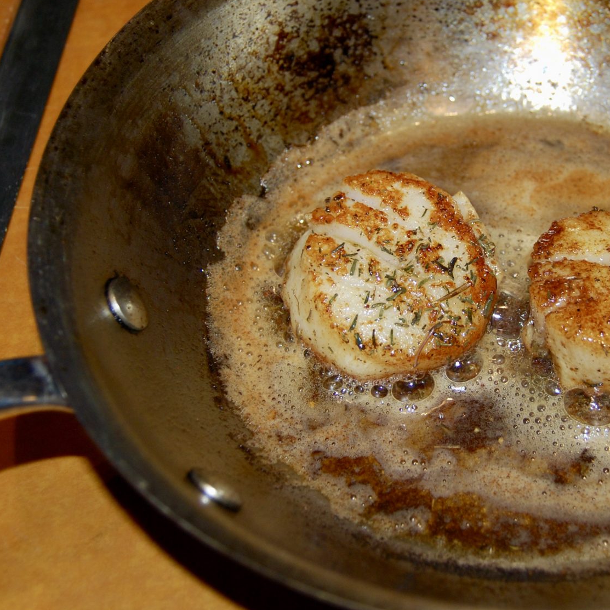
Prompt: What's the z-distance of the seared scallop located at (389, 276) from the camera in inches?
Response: 8.9in

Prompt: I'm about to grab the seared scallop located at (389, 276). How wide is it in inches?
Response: 1.7in

